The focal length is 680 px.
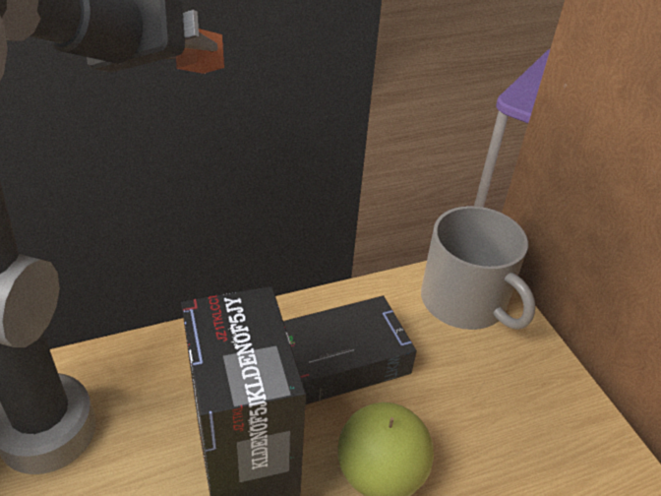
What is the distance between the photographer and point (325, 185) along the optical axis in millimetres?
1070

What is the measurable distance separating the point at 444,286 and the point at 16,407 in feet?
1.224

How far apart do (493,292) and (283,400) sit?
0.289 m

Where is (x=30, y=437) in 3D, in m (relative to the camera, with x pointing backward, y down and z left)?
(-0.507, 0.143, 0.226)

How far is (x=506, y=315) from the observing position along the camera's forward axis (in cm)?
63.9

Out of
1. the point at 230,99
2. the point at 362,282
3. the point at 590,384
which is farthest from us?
the point at 230,99

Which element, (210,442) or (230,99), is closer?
(210,442)

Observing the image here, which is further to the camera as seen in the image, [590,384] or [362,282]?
[362,282]

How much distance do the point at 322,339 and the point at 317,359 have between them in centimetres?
2.3

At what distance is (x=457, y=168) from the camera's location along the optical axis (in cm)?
234.1

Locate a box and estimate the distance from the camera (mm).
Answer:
(349, 348), 587 mm

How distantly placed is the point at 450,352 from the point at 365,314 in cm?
9.0

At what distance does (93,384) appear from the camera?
58.6 centimetres

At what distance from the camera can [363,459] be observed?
48.8 centimetres

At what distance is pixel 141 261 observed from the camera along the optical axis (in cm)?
103.5

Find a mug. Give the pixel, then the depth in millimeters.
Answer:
(475, 285), 616 millimeters

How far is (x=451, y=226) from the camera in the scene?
67.2cm

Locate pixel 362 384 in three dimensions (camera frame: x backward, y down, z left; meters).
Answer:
(-0.594, 0.119, -0.028)

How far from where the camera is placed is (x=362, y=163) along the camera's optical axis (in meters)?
1.068
